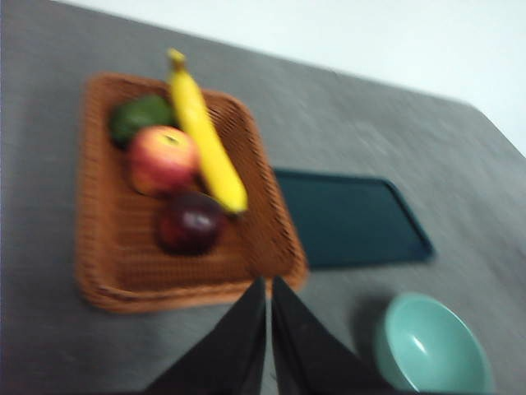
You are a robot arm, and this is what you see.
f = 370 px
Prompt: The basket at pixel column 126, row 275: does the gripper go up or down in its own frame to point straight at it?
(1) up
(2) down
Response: (2)

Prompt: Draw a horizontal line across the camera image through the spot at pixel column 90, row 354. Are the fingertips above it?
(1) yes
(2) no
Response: (1)

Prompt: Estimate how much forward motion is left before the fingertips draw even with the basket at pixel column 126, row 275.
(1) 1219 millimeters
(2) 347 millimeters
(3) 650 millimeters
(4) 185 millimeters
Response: (4)

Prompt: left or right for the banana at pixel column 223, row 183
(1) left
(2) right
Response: (1)

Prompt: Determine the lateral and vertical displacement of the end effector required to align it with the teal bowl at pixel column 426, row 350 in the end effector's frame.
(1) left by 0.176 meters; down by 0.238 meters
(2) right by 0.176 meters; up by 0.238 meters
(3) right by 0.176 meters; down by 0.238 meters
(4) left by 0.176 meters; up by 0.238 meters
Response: (3)

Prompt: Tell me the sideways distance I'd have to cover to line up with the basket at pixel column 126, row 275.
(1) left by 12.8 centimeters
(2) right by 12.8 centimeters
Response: (1)

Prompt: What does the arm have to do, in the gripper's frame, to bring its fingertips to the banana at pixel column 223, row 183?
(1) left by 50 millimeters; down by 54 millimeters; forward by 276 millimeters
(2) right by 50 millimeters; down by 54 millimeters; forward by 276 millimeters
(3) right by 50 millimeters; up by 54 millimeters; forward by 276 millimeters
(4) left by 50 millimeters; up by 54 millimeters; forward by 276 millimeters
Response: (1)

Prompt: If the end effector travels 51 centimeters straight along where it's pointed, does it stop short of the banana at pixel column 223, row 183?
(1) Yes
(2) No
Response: (2)

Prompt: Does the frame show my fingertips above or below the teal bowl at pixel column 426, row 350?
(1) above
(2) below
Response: (1)

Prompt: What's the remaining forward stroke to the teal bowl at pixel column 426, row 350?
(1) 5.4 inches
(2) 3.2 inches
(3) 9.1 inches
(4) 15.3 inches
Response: (3)

